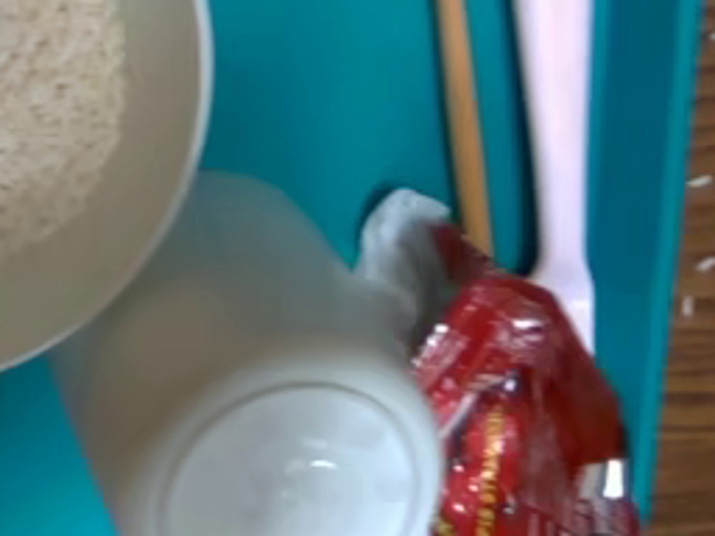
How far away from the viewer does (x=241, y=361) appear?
14.4cm

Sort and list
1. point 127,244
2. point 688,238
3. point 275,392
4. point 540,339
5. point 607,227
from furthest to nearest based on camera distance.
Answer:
point 688,238, point 607,227, point 540,339, point 127,244, point 275,392

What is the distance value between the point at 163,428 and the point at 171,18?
75mm

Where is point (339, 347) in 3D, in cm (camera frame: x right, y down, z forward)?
(-0.4, 1.3, 14.8)

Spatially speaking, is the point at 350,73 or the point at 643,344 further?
the point at 643,344

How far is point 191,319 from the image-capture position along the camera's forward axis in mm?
157

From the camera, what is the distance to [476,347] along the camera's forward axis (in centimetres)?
20.7

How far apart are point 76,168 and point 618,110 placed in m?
0.137

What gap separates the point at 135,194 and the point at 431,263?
0.078 m

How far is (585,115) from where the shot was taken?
23.5 cm

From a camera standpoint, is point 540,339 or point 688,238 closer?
point 540,339

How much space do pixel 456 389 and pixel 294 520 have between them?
7.0 cm

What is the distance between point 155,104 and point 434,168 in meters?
0.083

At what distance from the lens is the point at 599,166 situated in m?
0.250

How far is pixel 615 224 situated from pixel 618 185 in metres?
0.011

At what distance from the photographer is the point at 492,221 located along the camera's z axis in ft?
0.801

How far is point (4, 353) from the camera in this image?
0.164 m

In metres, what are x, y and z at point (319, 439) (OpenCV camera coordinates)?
(-0.007, 0.027, 0.147)

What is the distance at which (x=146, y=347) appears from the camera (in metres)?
0.157

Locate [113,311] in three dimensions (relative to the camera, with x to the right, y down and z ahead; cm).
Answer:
(-4.7, 0.8, 17.0)

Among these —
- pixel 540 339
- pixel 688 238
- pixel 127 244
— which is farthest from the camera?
pixel 688 238

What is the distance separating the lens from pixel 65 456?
0.743 feet

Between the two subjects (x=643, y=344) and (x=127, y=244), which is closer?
(x=127, y=244)
